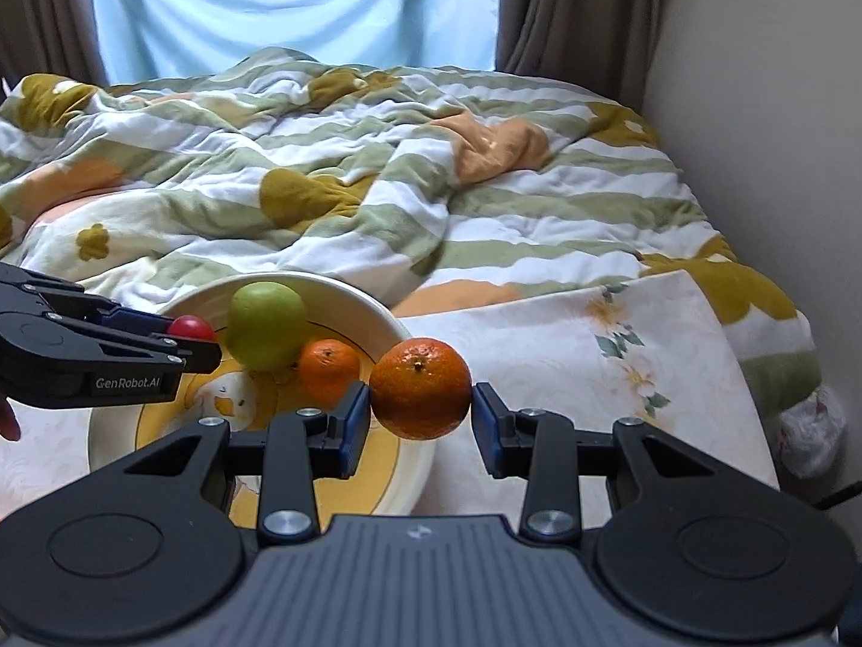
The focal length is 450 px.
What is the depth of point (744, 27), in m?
0.608
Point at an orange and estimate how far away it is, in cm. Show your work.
Position in the image: (419, 384)
Endpoints: (420, 338), (420, 439)
Size in pixels = 439 - 338 = 101 px
Actual size ≈ 3.2 cm
Distance = focal length × actual size / size in pixels = 450 × 3.2 / 101 = 14.3 cm
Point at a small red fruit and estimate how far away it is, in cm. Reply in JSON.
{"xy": [192, 327], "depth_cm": 21.8}
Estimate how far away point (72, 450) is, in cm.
21.1
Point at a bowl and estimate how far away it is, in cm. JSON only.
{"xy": [389, 479], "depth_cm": 21.2}
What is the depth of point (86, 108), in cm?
69.7
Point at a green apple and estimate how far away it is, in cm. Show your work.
Position in the image: (268, 314)
Endpoints: (261, 371), (274, 282)
Size in pixels = √((274 - 261)² + (371 - 282)²) = 90 px
Actual size ≈ 5.1 cm
Distance = focal length × actual size / size in pixels = 450 × 5.1 / 90 = 25.5 cm
